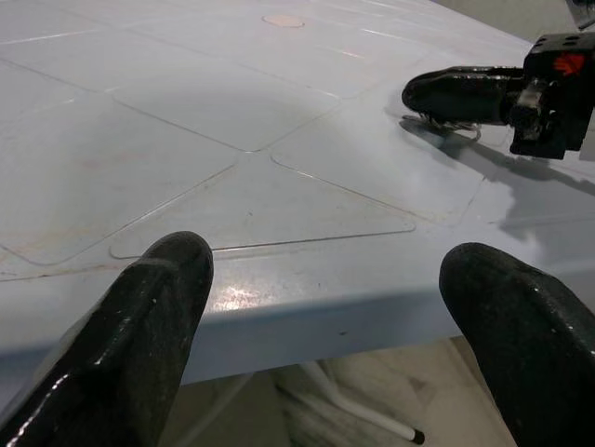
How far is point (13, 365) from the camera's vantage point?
0.340ft

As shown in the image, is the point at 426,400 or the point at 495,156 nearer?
the point at 495,156

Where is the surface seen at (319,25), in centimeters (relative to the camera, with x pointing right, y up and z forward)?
(2.2, 22.8, 44.1)

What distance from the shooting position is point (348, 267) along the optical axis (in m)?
0.143

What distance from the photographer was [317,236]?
154 millimetres

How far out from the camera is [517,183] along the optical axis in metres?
0.211

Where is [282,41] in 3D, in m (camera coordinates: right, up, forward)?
(-0.018, 0.173, 0.366)

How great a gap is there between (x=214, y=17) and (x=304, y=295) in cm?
37.6

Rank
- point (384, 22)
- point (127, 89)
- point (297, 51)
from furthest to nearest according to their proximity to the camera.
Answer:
point (384, 22) > point (297, 51) > point (127, 89)

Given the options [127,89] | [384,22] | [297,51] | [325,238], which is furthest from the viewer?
[384,22]

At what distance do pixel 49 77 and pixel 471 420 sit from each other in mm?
1015

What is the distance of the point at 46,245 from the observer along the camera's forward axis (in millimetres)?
129

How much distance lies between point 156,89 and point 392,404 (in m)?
0.871

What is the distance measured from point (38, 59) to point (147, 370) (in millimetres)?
269

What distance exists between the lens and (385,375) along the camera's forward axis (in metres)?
0.919

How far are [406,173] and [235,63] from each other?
0.173 metres

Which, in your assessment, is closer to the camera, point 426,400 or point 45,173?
point 45,173

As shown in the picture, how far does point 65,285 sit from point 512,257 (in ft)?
0.419

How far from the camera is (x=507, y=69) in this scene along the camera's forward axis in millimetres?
216

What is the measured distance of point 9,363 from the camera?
0.103m

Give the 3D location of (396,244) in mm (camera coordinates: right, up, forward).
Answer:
(40, -10, 157)

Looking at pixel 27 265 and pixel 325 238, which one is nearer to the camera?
pixel 27 265

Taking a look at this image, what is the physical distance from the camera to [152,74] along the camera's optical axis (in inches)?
10.02
